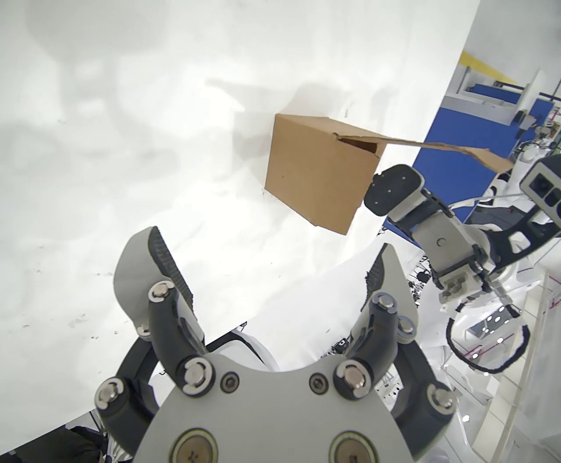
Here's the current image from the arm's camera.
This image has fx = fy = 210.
[INFO] straight-line distance the surface at (193,25) to the surface at (136,287) (cm): 16.7
[INFO] straight-line distance the surface at (438,105) to the surface at (171,14) (cm): 48.4
[INFO] straight-line distance the surface at (153,59) to the surface at (135,109) (cm): 3.4
[INFO] depth to the surface at (135,109) (cm): 13.8
